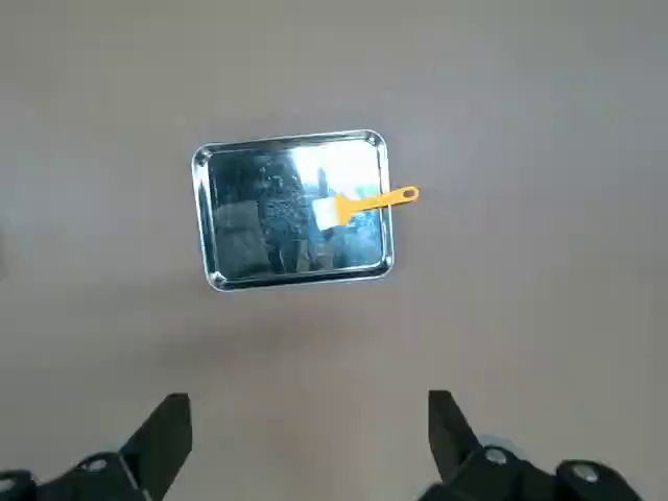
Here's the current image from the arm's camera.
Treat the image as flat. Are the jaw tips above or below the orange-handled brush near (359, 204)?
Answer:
In the image, the jaw tips are below the orange-handled brush near (359, 204).
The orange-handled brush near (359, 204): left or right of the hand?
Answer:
From what I can see, right.
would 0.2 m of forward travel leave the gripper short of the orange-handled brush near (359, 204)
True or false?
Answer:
true
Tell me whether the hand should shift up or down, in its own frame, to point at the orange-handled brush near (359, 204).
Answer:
Move the gripper up.
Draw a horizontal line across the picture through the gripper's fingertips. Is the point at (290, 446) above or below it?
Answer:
In the picture, the point at (290, 446) is below the gripper's fingertips.
